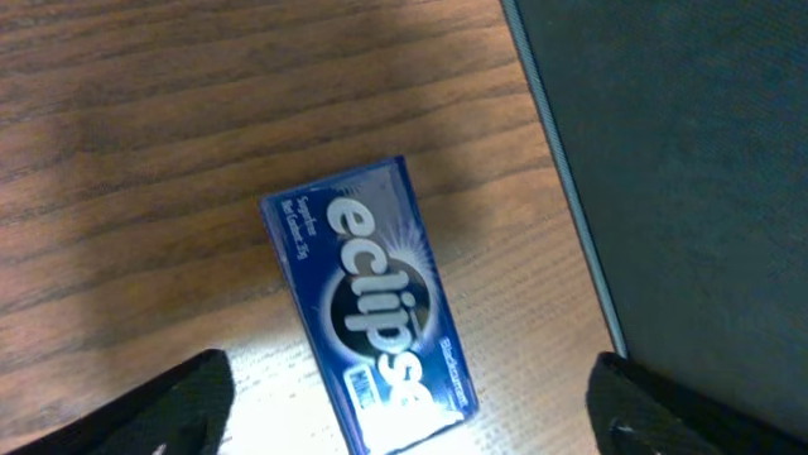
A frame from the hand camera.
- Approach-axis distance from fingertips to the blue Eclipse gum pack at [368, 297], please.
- Roughly 1.5 centimetres ahead of the tips.
